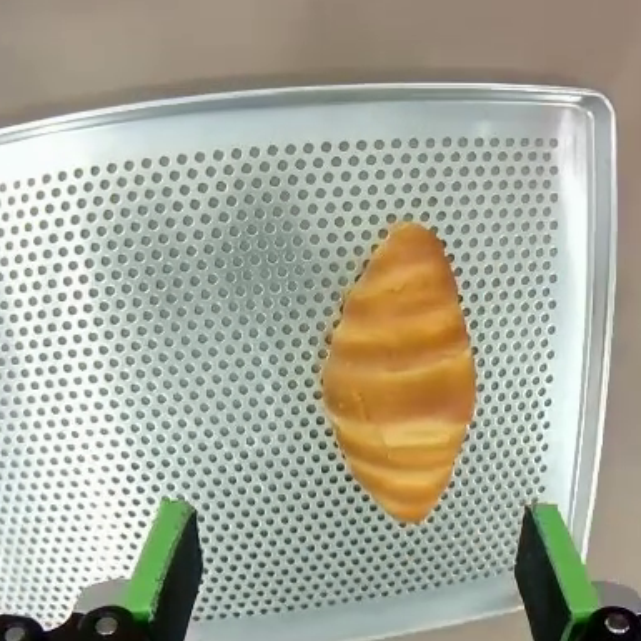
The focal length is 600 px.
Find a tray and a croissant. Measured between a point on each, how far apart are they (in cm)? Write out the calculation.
Tray: at (75, 357), depth ≈ 27.2 cm
Croissant: at (400, 373), depth ≈ 25.4 cm
Difference in the image plane ≈ 15.5 cm
Depth difference = 27.2 − 25.4 = 1.8 cm
Distance = √(difference in the image plane² + depth difference²) = √(15.5² + 1.8²) = 15.6 cm
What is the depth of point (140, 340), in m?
0.274
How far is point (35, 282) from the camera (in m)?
0.258
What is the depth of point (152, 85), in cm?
24.3
